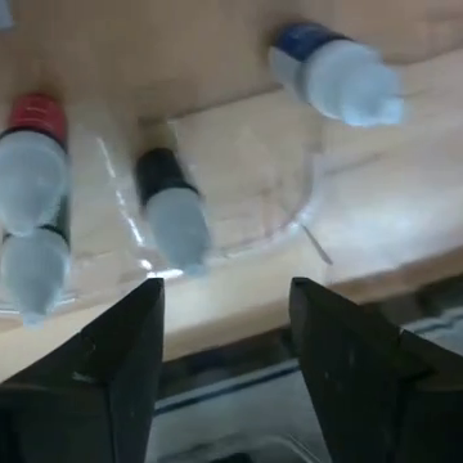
Determine the lateral and vertical displacement of the end effector required to align it with the red-capped bottle near <28, 167> in the end effector's frame. In centimetres, please.

4.9 left; 3.5 up

